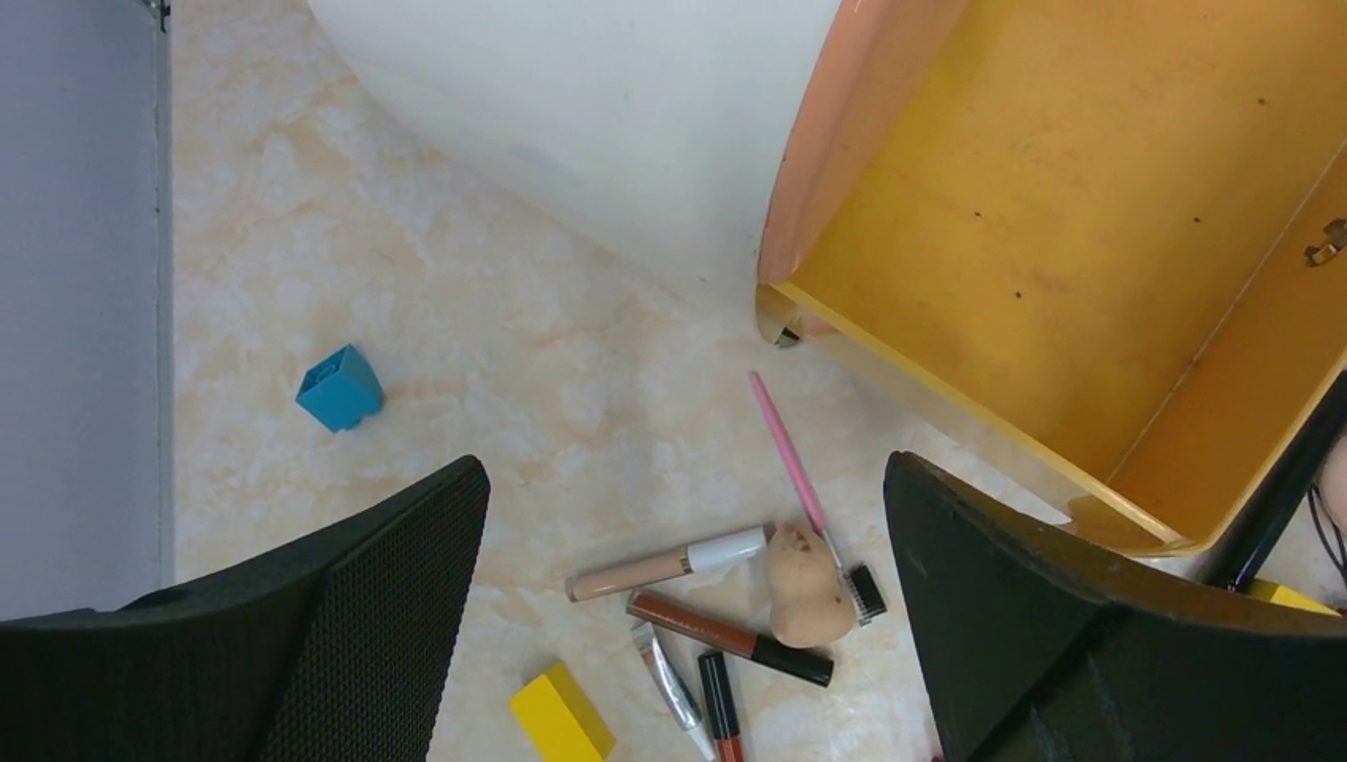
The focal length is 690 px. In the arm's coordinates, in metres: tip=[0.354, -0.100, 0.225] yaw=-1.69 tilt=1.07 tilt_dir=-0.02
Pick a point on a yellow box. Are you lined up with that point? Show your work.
Yellow box: at (567, 731)
Going straight down, the gripper lands at: (753, 495)
Offset right in the image ≈ -0.088 m
Offset up in the image ≈ -0.111 m
Image right, in the arm's axes = (cos(yaw), sin(yaw)) = (cos(-1.69), sin(-1.69)) = (-0.119, -0.993)
Image up, in the arm's axes = (-sin(yaw), cos(yaw)) = (0.993, -0.119)
Move = offset right * image right + offset up * image up = -0.088 * (-0.119, -0.993) + (-0.111) * (0.993, -0.119) = (-0.100, 0.101) m
Goal = tip + move = (0.354, -0.100) + (-0.100, 0.101) = (0.254, 0.001) m
Length of the move = sqrt((-0.100)^2 + 0.101^2) = 0.142 m
Lined up (within 0.02 m)? 0.142 >= 0.02, so no
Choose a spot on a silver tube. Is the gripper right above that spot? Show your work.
Silver tube: at (666, 675)
Going straight down, the gripper lands at: (753, 495)
Offset right in the image ≈ -0.043 m
Offset up in the image ≈ -0.087 m
Image right, in the arm's axes = (cos(yaw), sin(yaw)) = (cos(-1.69), sin(-1.69)) = (-0.119, -0.993)
Image up, in the arm's axes = (-sin(yaw), cos(yaw)) = (0.993, -0.119)
Move = offset right * image right + offset up * image up = -0.043 * (-0.119, -0.993) + (-0.087) * (0.993, -0.119) = (-0.081, 0.053) m
Goal = tip + move = (0.354, -0.100) + (-0.081, 0.053) = (0.273, -0.047) m
Length of the move = sqrt((-0.081)^2 + 0.053^2) = 0.097 m
Lined up (within 0.02 m)? 0.097 >= 0.02, so no
